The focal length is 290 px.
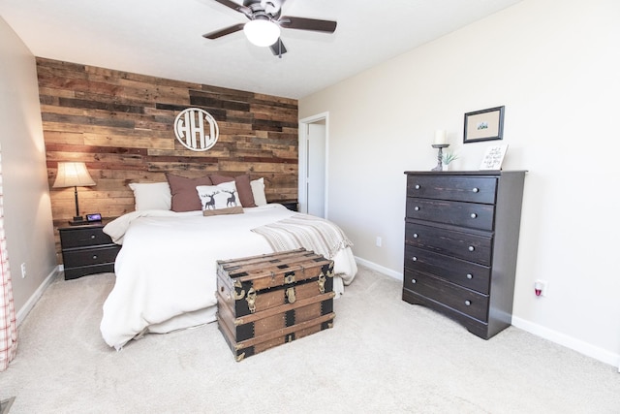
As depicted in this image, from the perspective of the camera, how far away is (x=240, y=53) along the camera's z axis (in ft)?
9.80

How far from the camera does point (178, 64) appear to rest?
3.29 m

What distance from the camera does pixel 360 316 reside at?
7.64 ft

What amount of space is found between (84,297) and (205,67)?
8.76ft

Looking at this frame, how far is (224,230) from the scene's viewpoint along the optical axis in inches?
96.8

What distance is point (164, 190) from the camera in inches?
143

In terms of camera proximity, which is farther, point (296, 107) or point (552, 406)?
point (296, 107)

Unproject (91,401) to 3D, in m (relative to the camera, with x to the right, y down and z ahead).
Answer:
(-1.08, 0.97, 1.45)

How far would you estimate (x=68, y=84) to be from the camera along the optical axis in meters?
3.30

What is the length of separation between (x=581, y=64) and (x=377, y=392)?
2.31m

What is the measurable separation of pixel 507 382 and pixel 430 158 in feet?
6.12

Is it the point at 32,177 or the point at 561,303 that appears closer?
the point at 561,303

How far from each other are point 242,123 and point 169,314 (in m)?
3.08

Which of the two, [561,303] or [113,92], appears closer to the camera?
[561,303]

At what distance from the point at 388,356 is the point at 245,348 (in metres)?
0.89

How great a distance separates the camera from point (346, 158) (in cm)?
386

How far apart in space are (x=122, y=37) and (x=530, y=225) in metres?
3.70

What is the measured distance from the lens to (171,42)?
2.72 meters

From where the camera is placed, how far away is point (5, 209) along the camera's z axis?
214 centimetres

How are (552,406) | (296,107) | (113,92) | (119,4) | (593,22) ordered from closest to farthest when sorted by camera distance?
(552,406), (593,22), (119,4), (113,92), (296,107)

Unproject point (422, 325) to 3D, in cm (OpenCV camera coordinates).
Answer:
(85, 89, 221)

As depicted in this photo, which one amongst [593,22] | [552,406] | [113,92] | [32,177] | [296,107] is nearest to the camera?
[552,406]

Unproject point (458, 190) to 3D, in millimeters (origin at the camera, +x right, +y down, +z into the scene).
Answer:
(1073, -119, 2113)
